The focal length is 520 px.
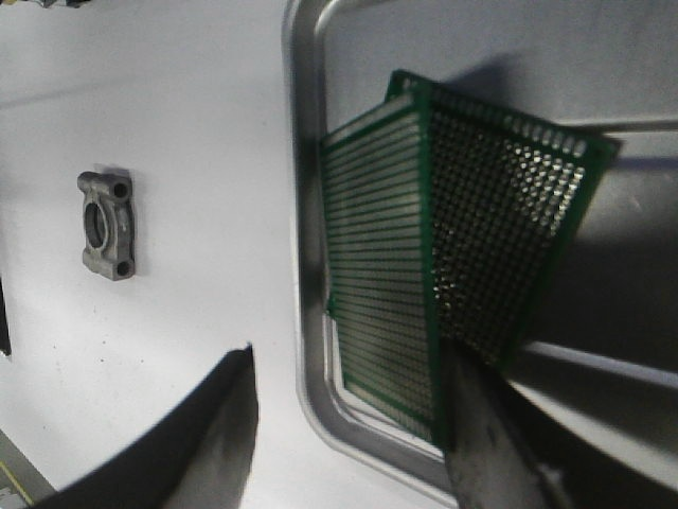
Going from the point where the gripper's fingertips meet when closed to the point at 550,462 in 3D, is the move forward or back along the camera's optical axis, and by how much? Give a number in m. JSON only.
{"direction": "back", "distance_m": 0.047}

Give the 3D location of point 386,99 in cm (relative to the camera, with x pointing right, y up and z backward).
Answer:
(1.4, 4.0, -14.5)

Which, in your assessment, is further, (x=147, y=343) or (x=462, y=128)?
(x=147, y=343)

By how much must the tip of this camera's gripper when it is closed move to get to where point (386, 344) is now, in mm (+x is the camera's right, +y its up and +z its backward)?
(10, 6, -19)

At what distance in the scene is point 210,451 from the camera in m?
0.083

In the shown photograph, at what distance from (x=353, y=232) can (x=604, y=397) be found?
72 millimetres

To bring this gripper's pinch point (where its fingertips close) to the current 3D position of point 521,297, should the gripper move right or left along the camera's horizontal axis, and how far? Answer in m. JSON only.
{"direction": "right", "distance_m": 0.042}

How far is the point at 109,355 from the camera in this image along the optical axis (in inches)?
12.37

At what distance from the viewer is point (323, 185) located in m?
0.164

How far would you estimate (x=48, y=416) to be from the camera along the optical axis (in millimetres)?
417

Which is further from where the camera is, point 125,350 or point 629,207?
point 125,350

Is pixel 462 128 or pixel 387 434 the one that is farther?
pixel 387 434

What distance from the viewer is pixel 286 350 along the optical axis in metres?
0.199

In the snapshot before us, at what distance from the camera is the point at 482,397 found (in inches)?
3.46

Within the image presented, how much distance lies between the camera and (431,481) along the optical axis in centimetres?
15.0

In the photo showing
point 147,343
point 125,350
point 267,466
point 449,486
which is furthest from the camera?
point 125,350

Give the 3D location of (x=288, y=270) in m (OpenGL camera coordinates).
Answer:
(-0.017, -0.010, -0.191)

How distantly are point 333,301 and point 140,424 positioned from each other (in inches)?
7.46

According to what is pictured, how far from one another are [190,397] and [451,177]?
8.3 cm

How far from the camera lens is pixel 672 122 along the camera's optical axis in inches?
4.02

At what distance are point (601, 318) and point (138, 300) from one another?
0.230m

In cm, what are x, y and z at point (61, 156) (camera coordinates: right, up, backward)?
(-16.5, 5.2, -31.8)

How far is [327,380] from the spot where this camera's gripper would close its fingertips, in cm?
6.6

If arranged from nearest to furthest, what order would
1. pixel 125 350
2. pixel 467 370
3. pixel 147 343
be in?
pixel 467 370 < pixel 147 343 < pixel 125 350

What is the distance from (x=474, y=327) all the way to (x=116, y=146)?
210mm

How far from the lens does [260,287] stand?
0.670ft

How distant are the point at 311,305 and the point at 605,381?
0.295ft
